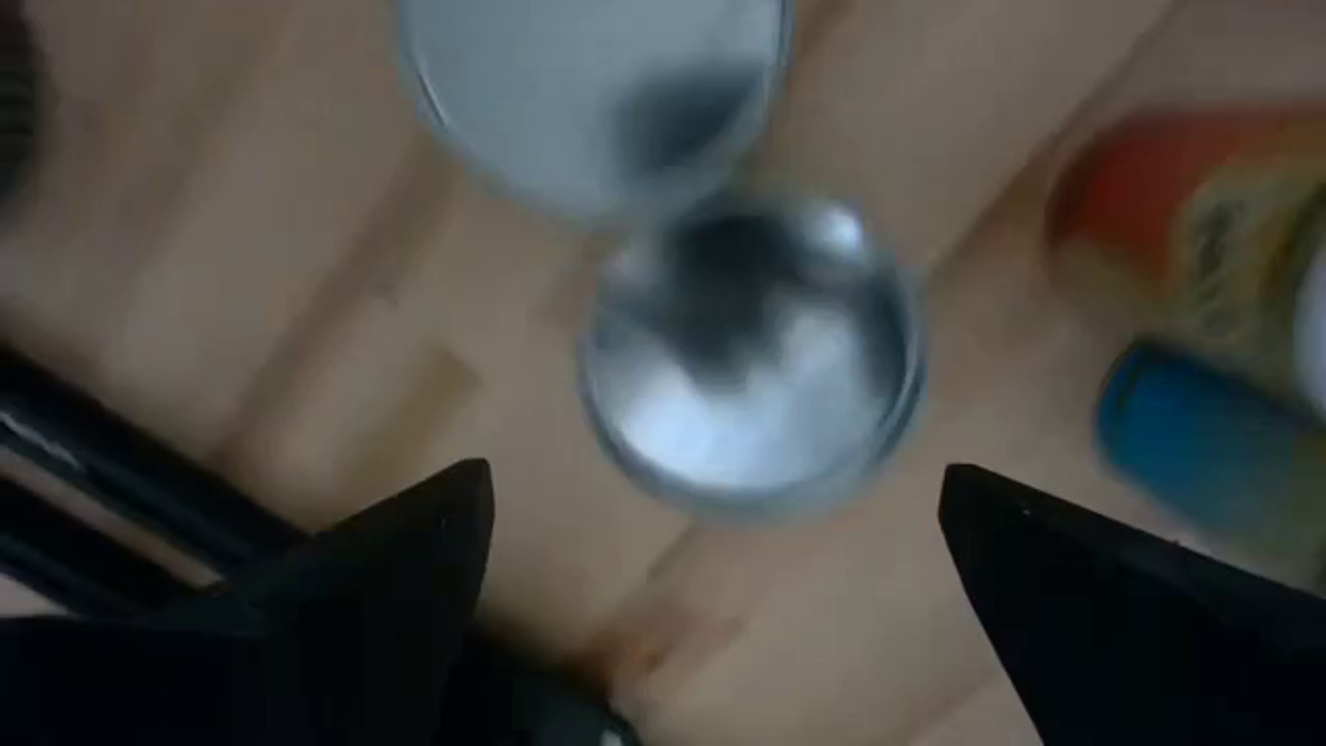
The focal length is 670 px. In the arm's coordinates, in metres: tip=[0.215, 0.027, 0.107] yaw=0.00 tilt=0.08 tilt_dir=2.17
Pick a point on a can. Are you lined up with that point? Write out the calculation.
Can: pixel (1190, 197)
Where the gripper would land: (715, 333)
Offset right in the picture ~ 0.107 m
Offset up in the picture ~ 0.046 m
Picture right, in the arm's axes = (cos(yaw), sin(yaw)) = (cos(0.00), sin(0.00)) = (1.000, 0.000)
Picture up, in the arm's axes = (-sin(yaw), cos(yaw)) = (0.000, 1.000)
Move = offset right * picture right + offset up * picture up = 0.107 * (1.000, 0.000) + 0.046 * (0.000, 1.000) = (0.107, 0.046) m
Goal = tip + move = (0.215, 0.027) + (0.107, 0.046) = (0.322, 0.073) m
Length of the move = sqrt(0.107**2 + 0.046**2) = 0.116 m
Lined up (within 0.02 m)? 0.116 >= 0.02, so no
